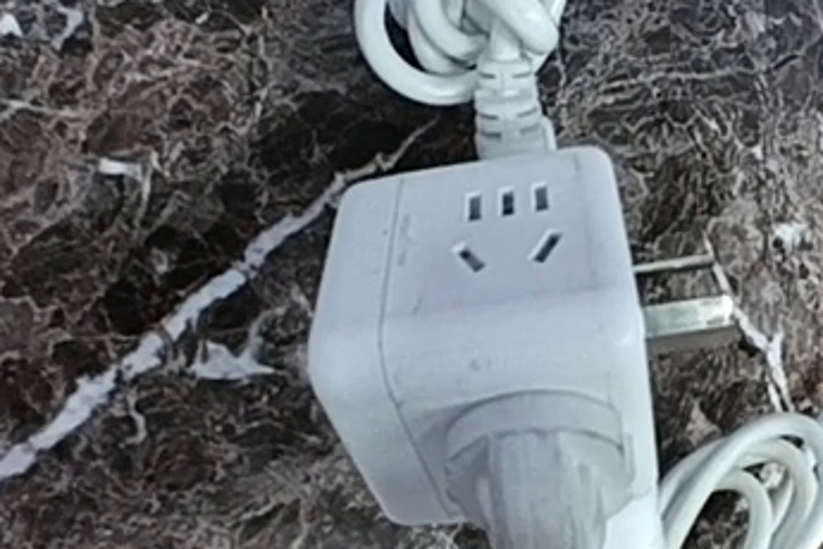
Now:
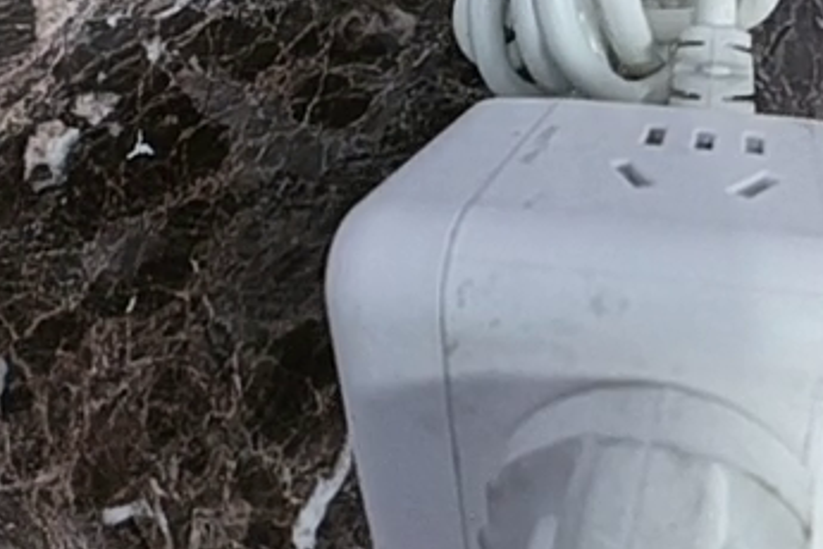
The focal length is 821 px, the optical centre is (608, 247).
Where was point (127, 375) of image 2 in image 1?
[174, 67]
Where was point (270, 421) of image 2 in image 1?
[270, 149]
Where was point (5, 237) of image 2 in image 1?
out of view
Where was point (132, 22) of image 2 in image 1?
out of view
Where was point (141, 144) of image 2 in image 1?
out of view
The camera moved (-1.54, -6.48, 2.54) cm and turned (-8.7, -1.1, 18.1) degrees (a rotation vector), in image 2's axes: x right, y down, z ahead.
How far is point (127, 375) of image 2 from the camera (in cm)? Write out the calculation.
Match in image 1: (174, 67)
Lens distortion: too large to triangulate
Depth by eye ≈ 15.6 cm
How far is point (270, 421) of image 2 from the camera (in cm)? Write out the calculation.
Match in image 1: (270, 149)
Lens distortion: too large to triangulate
Depth by eye ≈ 16.9 cm
